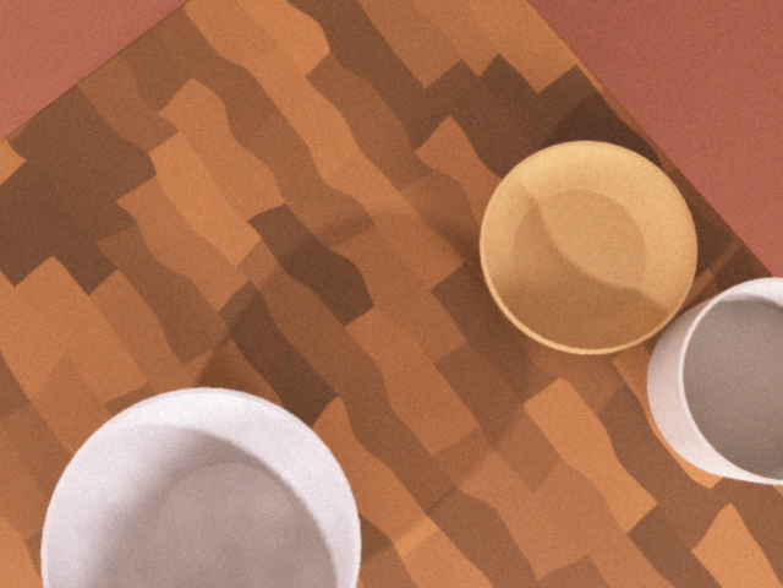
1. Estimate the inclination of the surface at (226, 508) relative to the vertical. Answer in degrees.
90 deg.
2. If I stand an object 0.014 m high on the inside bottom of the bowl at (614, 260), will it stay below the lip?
Yes.
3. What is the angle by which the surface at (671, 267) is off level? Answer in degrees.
46 deg.
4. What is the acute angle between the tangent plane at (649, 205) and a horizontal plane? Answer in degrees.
40 deg.
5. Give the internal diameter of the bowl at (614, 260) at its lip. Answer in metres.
0.116 m.
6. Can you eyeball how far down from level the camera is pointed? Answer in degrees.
81 deg.
